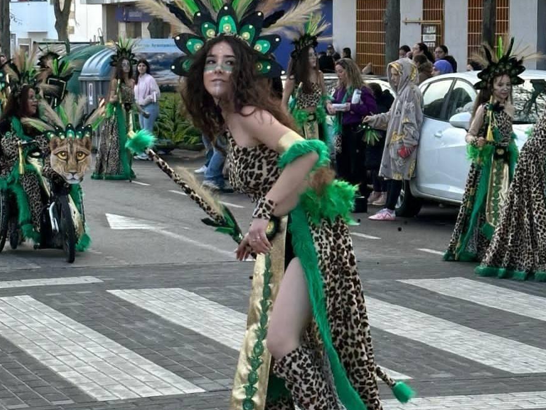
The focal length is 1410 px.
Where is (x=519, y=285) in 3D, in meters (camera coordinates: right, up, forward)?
(2.00, -0.66, 11.50)

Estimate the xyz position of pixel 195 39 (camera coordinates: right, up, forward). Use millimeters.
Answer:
(-325, 691, 5892)

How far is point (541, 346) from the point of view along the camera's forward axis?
8.99m

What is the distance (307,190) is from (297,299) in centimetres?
42

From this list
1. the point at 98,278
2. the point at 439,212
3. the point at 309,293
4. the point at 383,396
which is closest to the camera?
the point at 309,293

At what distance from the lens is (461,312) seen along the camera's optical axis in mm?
10173

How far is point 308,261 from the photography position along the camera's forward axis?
5439 mm

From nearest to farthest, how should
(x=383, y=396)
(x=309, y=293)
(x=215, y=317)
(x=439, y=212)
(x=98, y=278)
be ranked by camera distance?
(x=309, y=293), (x=383, y=396), (x=215, y=317), (x=98, y=278), (x=439, y=212)

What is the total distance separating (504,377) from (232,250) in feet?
19.6

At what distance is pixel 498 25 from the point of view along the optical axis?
34129 millimetres

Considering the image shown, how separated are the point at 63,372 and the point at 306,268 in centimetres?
305

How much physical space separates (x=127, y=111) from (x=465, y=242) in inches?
412

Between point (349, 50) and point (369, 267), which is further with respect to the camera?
point (349, 50)

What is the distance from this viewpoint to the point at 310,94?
16.0m

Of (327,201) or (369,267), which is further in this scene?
(369,267)

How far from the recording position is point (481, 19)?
34.5 meters

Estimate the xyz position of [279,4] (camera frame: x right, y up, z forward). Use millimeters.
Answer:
(28, 896, 6299)

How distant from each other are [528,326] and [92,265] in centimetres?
445

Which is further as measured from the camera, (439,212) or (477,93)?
(439,212)

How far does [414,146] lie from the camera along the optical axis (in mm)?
15642

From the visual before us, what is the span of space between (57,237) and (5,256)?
1.80ft

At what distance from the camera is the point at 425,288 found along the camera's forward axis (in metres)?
11.2

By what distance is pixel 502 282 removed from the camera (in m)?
11.7
